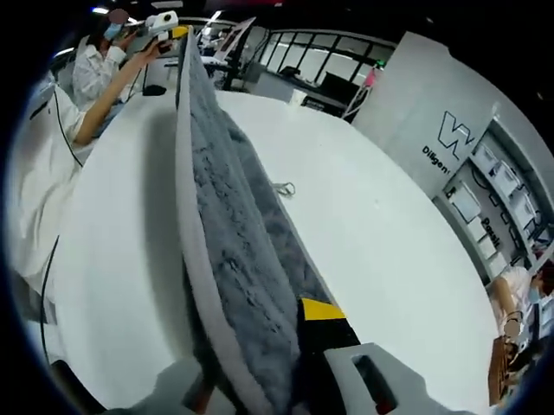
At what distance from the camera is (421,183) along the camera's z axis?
2.030m

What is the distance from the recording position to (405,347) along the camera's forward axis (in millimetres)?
171

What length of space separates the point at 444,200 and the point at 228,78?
7.023 feet

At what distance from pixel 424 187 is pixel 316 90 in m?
2.075

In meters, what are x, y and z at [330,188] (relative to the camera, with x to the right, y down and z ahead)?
(0.083, -0.056, 0.359)

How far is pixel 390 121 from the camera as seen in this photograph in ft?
6.694

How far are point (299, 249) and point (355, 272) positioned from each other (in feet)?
0.292

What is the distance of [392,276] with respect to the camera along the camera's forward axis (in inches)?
10.22

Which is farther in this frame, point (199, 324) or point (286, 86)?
point (286, 86)

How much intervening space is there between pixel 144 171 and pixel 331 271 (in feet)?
1.007

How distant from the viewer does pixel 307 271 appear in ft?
0.673

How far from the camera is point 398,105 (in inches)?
73.07

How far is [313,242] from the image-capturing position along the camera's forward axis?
0.245m

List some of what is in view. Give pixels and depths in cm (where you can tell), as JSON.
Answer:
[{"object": "towel", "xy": [242, 259]}, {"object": "table", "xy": [389, 225], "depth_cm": 36.2}]

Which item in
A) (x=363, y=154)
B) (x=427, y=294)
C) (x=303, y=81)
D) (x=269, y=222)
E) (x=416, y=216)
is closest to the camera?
(x=269, y=222)

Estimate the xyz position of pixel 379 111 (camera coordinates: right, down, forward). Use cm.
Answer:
(131.0, -150.3, 209.3)

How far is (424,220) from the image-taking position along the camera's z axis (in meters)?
0.494
